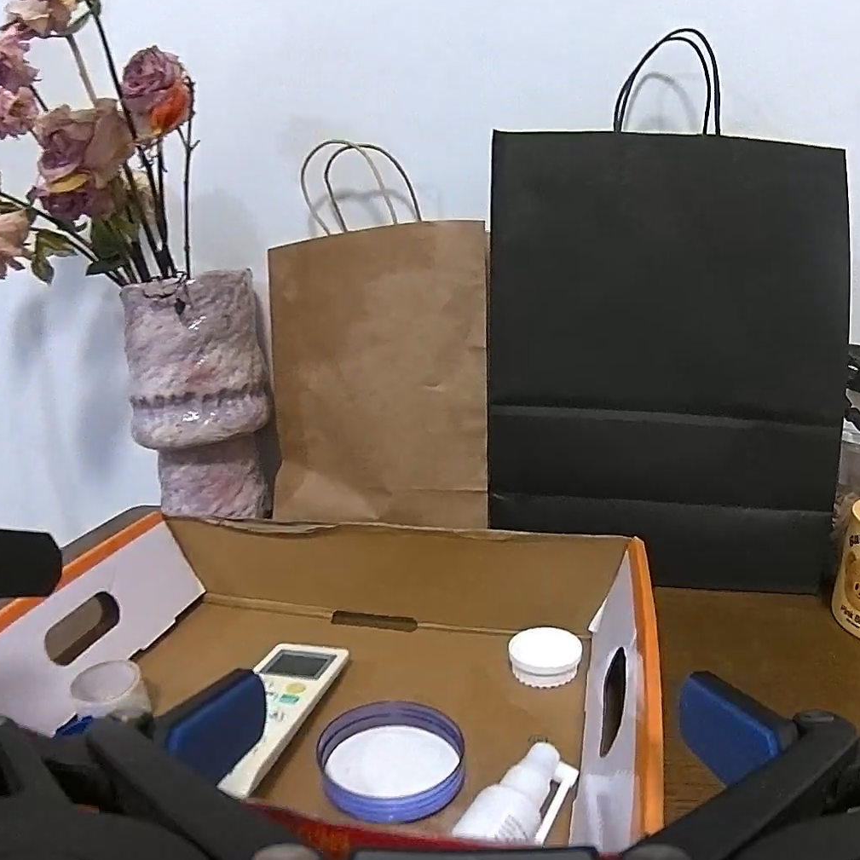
**Question:** If a caption for this image read 'the white cap near 546,657 is on the left, the white remote control is on the right', would the caption contain an error?
**Answer:** Yes

**Question:** Turned upside down by a half turn, would the image show the white remote control in its left half?
**Answer:** No

**Question:** Does the black paper bag near 670,354 need a bigger clear spot on the shelf than the white cap near 546,657 before the robot sets it down?
**Answer:** Yes

**Question:** If the arm is centered on the blue-rimmed lid and needs to be centered on the white cap near 546,657, does it move right or left in the camera view?
**Answer:** Right

